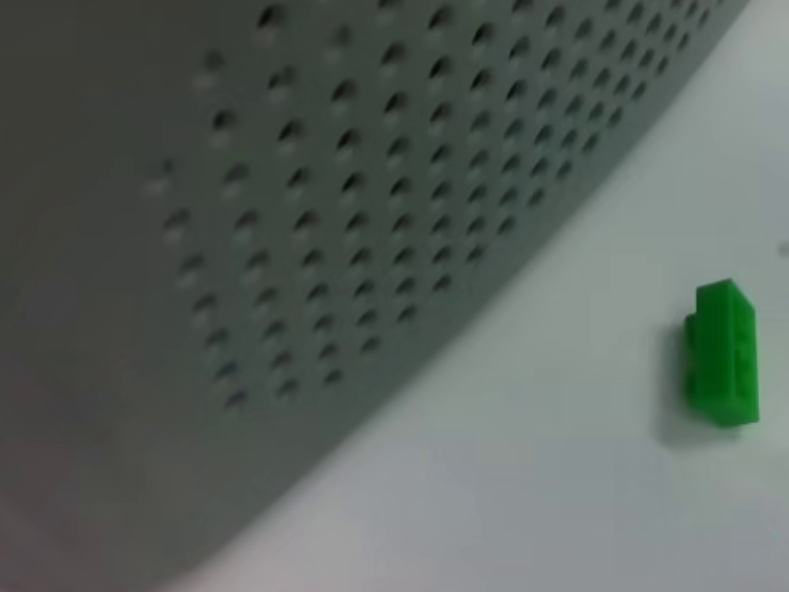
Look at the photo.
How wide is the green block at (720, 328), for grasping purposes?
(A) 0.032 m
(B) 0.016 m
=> B
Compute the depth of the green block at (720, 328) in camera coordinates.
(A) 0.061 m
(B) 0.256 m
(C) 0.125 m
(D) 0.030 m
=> B
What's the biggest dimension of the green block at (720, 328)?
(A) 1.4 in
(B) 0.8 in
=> A
